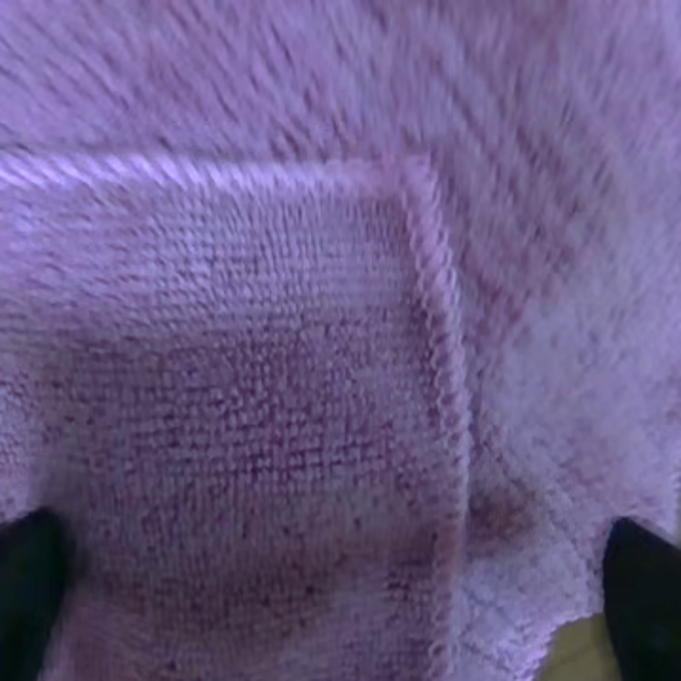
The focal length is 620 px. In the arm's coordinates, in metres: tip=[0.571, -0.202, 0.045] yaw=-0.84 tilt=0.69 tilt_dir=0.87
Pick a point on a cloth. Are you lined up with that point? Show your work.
Cloth: pixel (296, 283)
Spot straight below the gripper: (334, 556)
Gap right in the image ≈ -0.006 m
Gap up in the image ≈ 0.046 m
Image right, in the arm's axes = (cos(yaw), sin(yaw)) = (cos(-0.84), sin(-0.84)) = (0.667, -0.745)
Image up, in the arm's axes = (-sin(yaw), cos(yaw)) = (0.745, 0.667)
Move = gap right · image right + gap up · image up = -0.006 · (0.667, -0.745) + 0.046 · (0.745, 0.667) = (0.030, 0.035) m
Goal = tip + move = (0.571, -0.202) + (0.030, 0.035) = (0.601, -0.167) m
Length of the move = √(0.030² + 0.035²) = 0.046 m
Lined up (within 0.02 m)? 0.046 ≥ 0.02, so no
